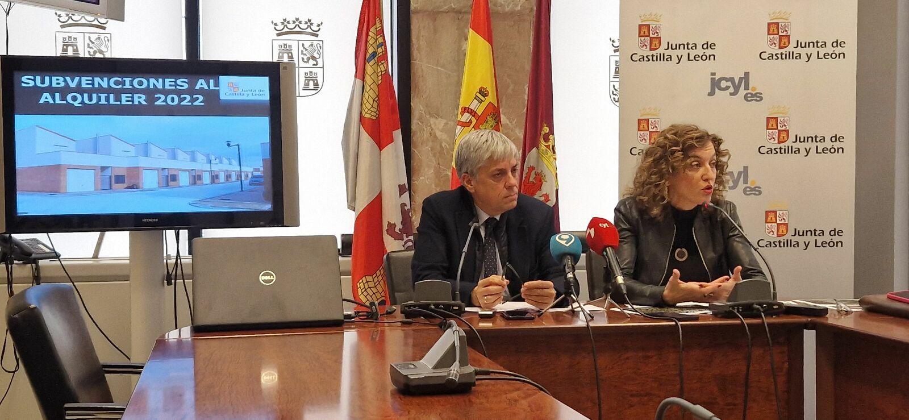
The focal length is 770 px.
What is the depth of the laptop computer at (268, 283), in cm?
189.6
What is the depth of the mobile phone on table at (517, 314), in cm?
209.4
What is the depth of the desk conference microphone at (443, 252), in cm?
212.1
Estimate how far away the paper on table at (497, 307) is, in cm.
232.6
